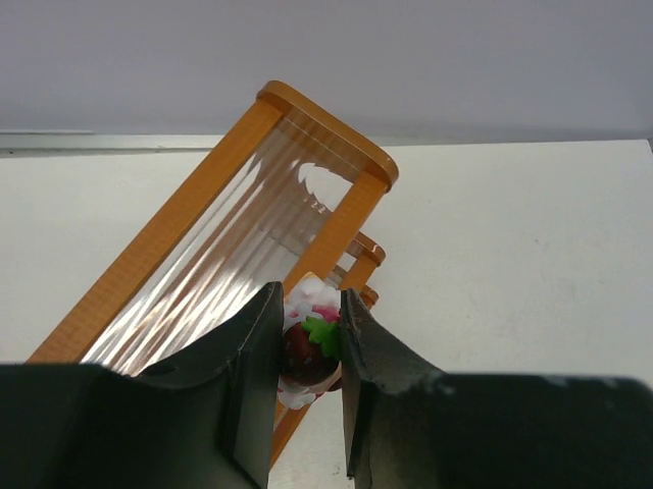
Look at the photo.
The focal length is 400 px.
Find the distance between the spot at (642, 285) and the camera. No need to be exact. 63 cm
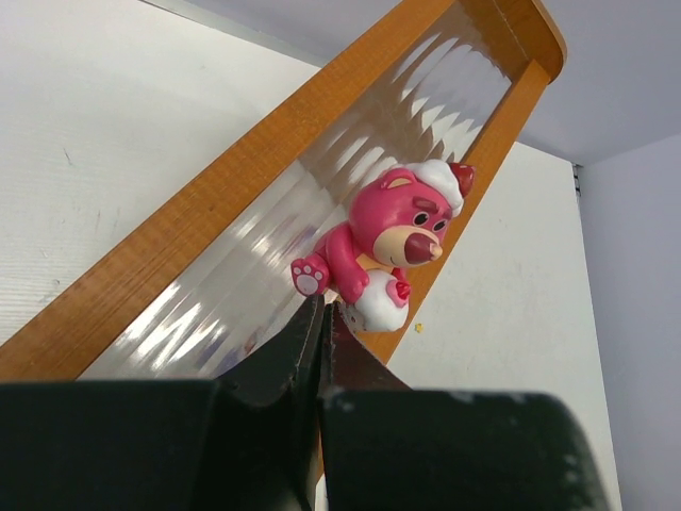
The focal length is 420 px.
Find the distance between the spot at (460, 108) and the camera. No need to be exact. 25 cm
